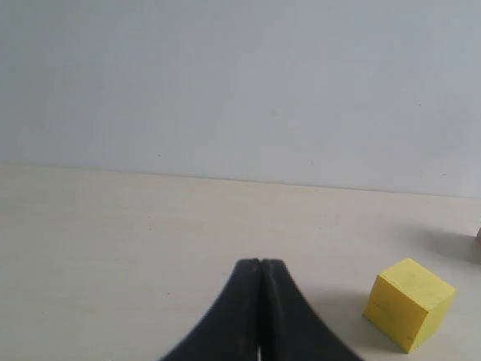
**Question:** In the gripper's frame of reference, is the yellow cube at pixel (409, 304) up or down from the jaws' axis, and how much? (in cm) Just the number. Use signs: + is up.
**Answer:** -18.5

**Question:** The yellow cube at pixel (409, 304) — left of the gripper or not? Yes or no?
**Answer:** no

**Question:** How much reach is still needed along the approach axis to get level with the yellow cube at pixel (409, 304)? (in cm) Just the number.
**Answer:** 23.7

